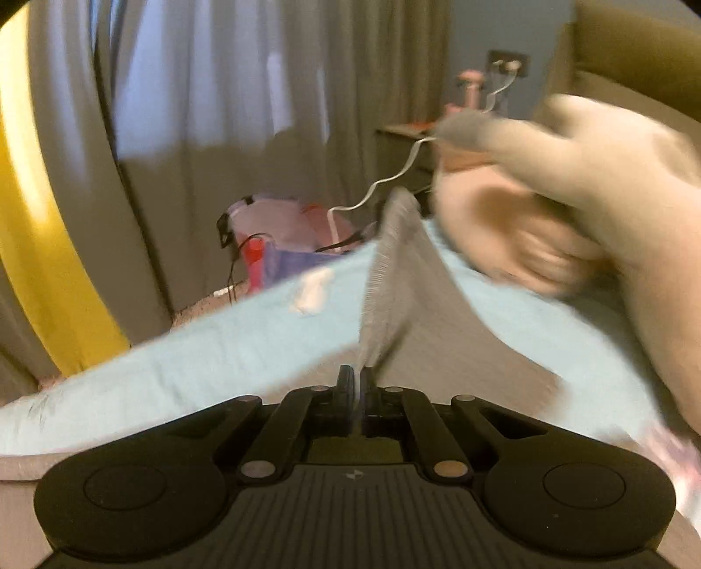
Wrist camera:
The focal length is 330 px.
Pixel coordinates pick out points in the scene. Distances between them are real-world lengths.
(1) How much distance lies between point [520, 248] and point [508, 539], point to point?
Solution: 331 mm
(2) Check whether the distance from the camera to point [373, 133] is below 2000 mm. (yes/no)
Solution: Yes
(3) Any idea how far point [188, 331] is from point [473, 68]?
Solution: 1331 mm
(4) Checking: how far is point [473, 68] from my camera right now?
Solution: 1006 mm
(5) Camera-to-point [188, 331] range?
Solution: 307 mm
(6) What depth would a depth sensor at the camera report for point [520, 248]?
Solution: 318 mm
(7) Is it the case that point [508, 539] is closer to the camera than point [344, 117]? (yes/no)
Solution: Yes
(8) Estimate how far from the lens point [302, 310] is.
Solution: 327 mm
